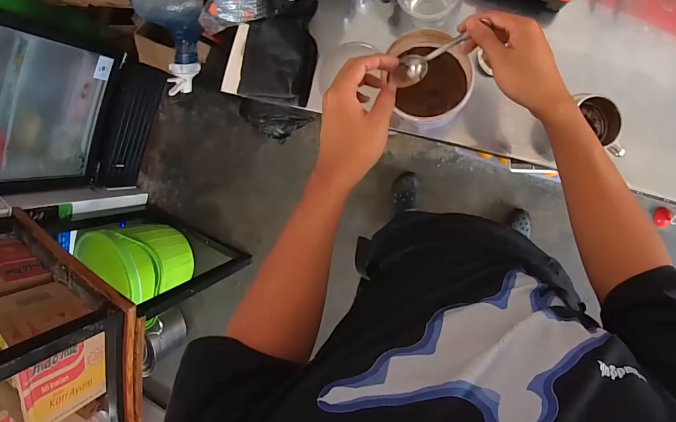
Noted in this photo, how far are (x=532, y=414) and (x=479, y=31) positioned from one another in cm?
36.8

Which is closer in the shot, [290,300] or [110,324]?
[290,300]

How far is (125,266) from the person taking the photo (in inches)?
46.97

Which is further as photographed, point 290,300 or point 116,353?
point 116,353

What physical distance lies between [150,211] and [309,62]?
1.31 m

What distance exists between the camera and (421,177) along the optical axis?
1381 mm

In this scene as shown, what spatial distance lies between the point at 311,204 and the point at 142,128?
1.42 metres

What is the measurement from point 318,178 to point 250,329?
165mm

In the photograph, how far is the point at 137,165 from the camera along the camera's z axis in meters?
1.60

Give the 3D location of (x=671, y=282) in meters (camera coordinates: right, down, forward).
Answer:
(0.305, 0.078, 0.281)

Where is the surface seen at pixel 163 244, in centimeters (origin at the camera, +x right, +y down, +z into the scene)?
(-68.9, 14.0, 147.9)

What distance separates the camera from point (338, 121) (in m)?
0.41

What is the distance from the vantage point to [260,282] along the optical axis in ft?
1.30

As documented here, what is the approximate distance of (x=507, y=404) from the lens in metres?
0.21

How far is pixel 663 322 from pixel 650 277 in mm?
65

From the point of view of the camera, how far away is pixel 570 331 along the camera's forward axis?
0.26 m

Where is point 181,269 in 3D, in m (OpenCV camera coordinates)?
(-0.638, 0.241, 1.528)

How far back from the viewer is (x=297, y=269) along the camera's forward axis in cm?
38.2

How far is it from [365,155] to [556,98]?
20.2 centimetres

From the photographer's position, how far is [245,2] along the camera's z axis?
487mm
